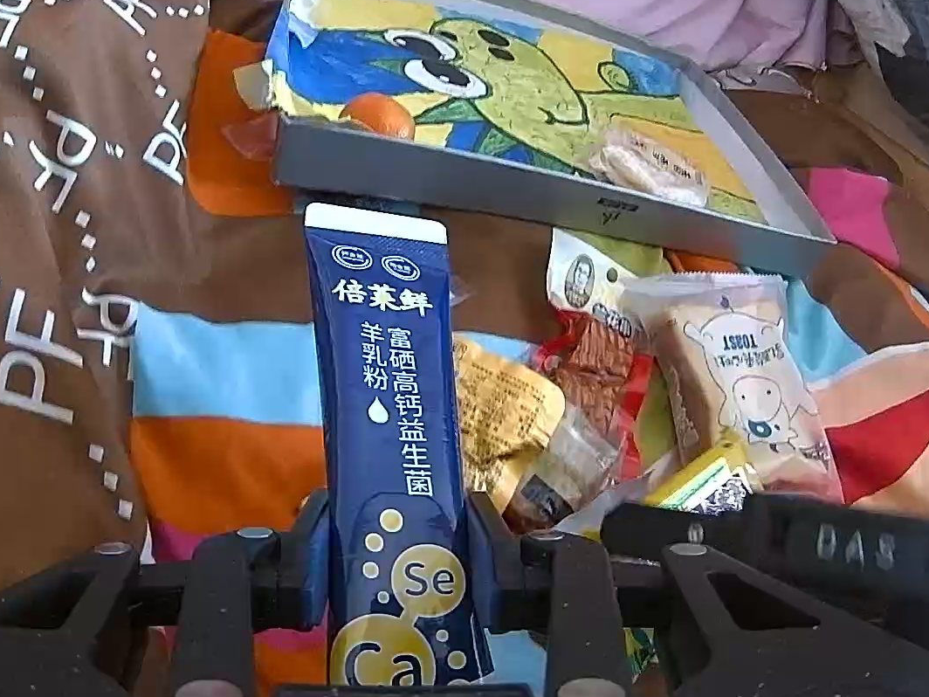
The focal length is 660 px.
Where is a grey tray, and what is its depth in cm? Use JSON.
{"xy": [569, 198], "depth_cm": 29.9}
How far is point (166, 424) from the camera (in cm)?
20.7
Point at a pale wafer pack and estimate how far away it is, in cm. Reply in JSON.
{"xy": [652, 159], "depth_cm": 35.3}
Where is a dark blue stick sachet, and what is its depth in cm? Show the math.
Position in the image: (386, 377)
Edge pixels: (325, 447), (460, 440)
Apparent size = sqrt((460 - 325)^2 + (447 - 440)^2) = 135 px
Physical size ≈ 3.1 cm
Depth = focal length * physical size / apparent size = 660 * 3.1 / 135 = 15.2 cm
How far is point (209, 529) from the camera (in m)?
0.194
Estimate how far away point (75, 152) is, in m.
0.208
